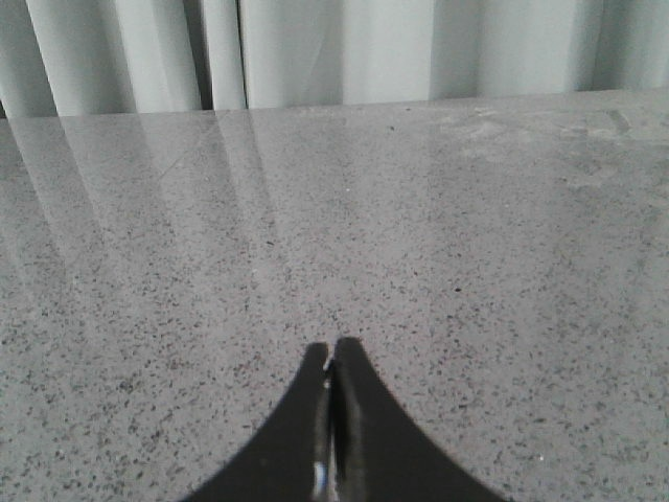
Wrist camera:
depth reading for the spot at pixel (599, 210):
34.3 cm
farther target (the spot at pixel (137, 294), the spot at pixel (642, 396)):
The spot at pixel (137, 294)
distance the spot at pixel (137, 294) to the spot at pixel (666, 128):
47.6 cm
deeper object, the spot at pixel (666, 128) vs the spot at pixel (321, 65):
The spot at pixel (321, 65)
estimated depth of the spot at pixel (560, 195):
36.8 cm
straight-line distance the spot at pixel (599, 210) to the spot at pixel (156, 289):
28.6 cm
